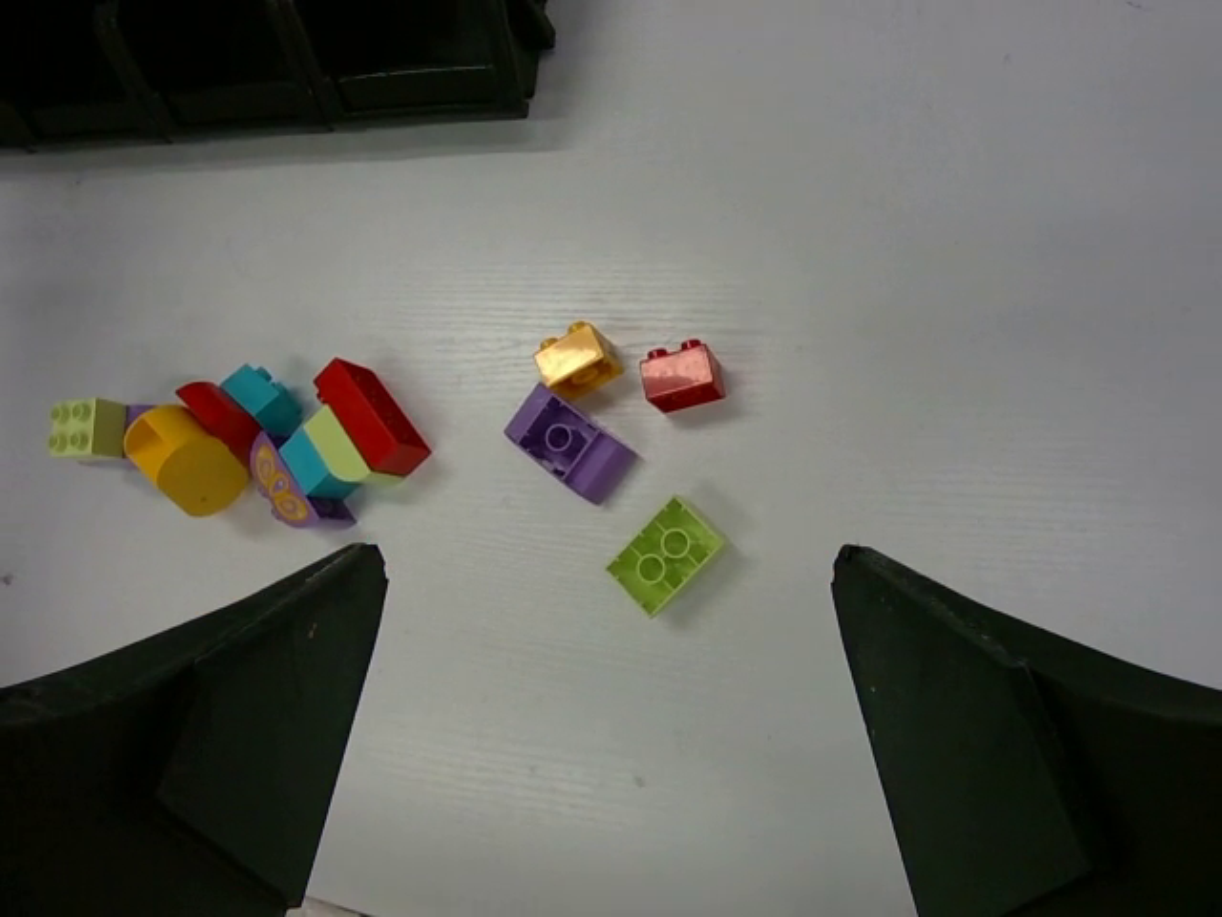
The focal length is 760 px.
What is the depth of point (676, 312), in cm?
37.1
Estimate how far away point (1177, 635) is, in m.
0.290
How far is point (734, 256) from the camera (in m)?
0.366
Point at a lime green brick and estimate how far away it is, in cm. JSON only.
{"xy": [673, 549], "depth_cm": 33.8}
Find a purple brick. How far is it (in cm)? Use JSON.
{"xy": [569, 447], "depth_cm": 35.8}
